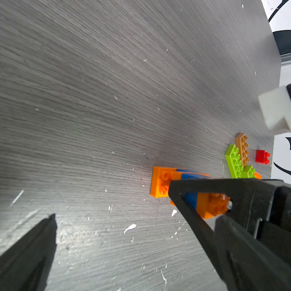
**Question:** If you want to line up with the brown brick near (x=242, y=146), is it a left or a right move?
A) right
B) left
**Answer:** A

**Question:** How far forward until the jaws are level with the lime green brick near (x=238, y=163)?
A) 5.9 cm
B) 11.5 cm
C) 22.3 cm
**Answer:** C

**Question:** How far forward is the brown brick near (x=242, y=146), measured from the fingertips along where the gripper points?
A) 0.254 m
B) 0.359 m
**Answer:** A

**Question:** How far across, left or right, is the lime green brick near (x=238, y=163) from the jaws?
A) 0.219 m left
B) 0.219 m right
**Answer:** B

